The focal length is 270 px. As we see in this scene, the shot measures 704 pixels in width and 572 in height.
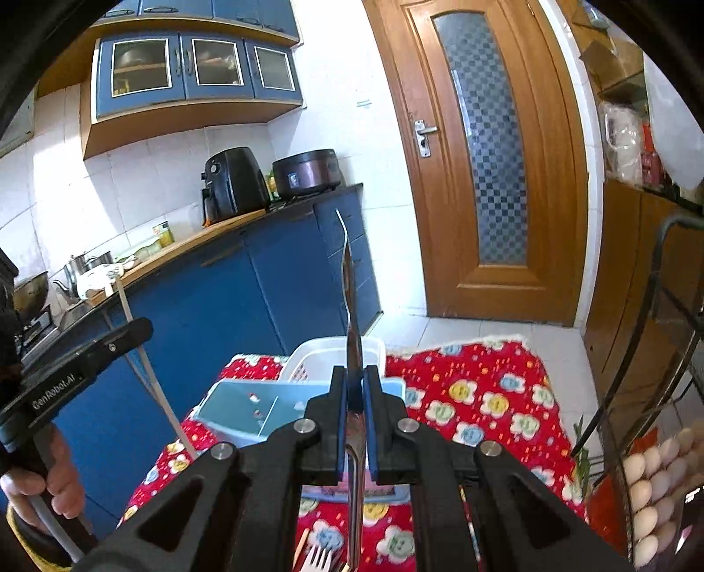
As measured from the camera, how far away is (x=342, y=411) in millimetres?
90

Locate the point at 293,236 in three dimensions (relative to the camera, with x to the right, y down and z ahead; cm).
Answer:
(-21.8, -25.5, 94.8)

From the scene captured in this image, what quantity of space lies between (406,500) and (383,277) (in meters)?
1.383

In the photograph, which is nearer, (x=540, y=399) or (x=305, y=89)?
(x=540, y=399)

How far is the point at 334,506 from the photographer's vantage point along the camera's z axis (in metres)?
0.227

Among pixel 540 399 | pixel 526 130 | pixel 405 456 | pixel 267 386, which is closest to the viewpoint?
pixel 405 456

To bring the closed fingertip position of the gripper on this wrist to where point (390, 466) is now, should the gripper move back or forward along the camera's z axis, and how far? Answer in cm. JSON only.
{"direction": "back", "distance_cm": 6.3}

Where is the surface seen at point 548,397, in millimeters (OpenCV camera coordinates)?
(263, 124, 278)

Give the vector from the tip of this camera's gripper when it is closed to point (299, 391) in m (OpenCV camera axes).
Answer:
(-0.051, 0.045, 0.114)

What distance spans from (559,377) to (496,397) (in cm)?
92.0

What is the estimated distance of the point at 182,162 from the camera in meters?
0.935

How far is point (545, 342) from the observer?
108.9 centimetres

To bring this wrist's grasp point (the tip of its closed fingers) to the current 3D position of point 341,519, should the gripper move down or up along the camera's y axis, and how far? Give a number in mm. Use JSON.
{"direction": "down", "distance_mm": 183}

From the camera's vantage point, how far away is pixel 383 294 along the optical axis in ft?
5.291

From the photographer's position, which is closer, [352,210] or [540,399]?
[540,399]

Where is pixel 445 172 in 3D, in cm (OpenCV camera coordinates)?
(42.2, -60.7, 106.8)

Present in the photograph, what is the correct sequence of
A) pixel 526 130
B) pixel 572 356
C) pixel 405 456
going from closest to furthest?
1. pixel 405 456
2. pixel 526 130
3. pixel 572 356

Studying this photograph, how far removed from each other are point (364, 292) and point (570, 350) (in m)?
1.141

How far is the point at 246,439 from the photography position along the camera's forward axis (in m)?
0.193

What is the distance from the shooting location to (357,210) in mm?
1331

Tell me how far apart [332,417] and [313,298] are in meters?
1.016

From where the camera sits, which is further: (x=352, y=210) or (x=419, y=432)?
(x=352, y=210)

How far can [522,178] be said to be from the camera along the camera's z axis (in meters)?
0.922

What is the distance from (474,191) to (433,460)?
49.61 inches

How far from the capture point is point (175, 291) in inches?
22.73

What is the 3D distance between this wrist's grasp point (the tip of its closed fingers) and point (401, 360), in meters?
0.296

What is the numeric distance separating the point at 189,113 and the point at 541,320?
1.929 m
